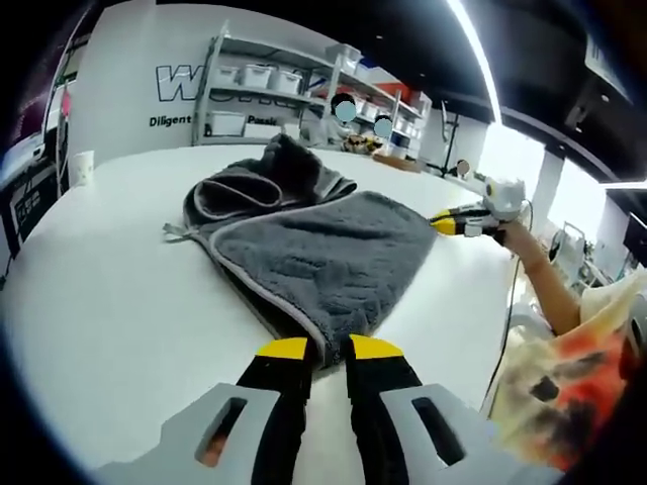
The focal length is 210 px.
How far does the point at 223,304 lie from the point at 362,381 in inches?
4.57

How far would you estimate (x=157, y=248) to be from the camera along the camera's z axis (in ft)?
0.567

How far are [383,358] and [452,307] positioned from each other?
0.478ft

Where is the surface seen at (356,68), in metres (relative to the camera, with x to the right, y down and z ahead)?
(0.406, -2.479, 2.286)

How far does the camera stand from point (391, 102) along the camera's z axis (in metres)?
3.204

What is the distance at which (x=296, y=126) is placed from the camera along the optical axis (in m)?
2.405

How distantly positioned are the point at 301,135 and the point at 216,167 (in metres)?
2.338

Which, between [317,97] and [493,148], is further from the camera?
[493,148]

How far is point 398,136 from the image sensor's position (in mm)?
3903

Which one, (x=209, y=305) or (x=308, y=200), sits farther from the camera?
(x=308, y=200)

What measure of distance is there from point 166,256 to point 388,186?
0.629m

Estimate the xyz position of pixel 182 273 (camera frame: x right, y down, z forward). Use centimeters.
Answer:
(-12.7, 2.7, 15.6)

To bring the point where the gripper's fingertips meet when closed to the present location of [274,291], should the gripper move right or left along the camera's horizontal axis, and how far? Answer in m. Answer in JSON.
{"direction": "left", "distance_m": 0.033}

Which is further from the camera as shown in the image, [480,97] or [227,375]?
[480,97]

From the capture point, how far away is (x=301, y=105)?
2601 mm

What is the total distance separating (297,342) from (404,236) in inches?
9.03

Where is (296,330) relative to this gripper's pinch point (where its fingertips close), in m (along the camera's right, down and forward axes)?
(-0.017, 0.006, 0.005)

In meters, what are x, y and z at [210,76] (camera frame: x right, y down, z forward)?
(-1.073, -1.527, 1.297)

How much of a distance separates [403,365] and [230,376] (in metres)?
0.093

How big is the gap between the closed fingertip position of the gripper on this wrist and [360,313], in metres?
0.031

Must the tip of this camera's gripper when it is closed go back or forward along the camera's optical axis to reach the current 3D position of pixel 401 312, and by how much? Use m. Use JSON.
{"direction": "forward", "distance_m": 0.048}

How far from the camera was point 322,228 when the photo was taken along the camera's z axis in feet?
0.809

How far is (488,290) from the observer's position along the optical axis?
22.6 cm

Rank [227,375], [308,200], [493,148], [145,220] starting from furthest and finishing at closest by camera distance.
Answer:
[493,148]
[308,200]
[145,220]
[227,375]

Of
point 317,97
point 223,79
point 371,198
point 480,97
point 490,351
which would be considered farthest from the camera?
point 480,97

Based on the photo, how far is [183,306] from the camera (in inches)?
5.01

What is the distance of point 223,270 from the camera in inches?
6.57
